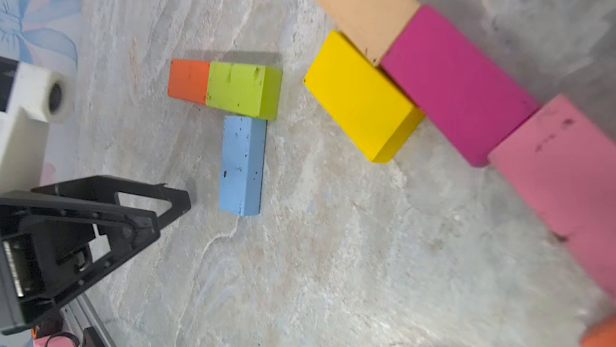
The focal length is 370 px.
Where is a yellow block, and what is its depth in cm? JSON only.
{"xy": [362, 98], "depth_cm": 17.7}
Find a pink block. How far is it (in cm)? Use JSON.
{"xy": [461, 90], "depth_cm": 14.4}
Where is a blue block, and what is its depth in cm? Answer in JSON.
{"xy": [245, 131], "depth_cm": 23.8}
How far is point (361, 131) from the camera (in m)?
0.178
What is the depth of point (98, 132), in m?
0.469
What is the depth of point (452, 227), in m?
0.162
